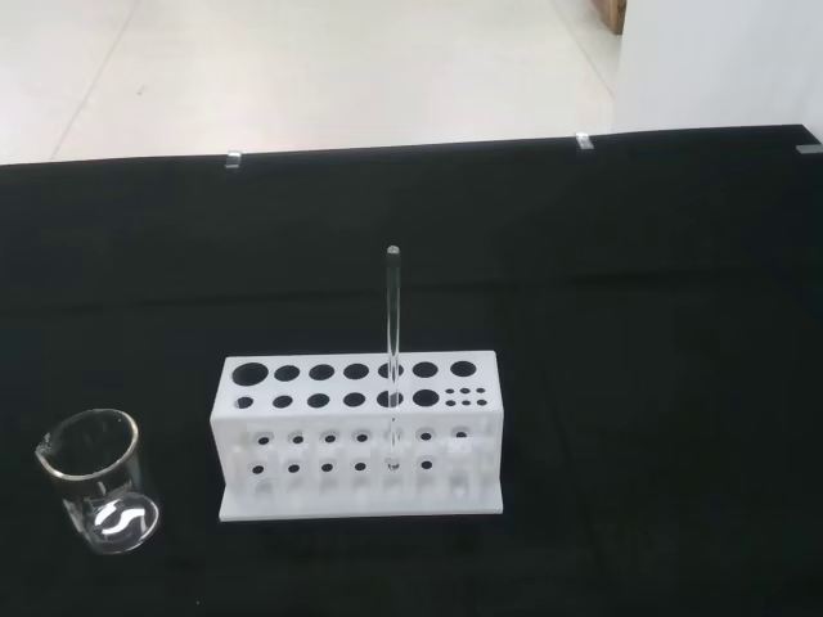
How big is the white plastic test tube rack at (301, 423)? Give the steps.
Real size ≈ 22.6 cm
Edge pixels: (215, 439), (501, 431)
Apparent size = √((501 - 215)² + (439 - 431)²) = 286 px
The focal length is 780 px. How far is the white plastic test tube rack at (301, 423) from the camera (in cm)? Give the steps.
Depth = focal length × real size / apparent size = 780 × 22.6 / 286 = 61.6 cm
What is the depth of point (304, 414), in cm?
60.9
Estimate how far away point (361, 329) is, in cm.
82.5
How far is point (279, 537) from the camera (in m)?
0.627
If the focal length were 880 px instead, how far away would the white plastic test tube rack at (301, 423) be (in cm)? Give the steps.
Depth = focal length × real size / apparent size = 880 × 22.6 / 286 = 69.5 cm
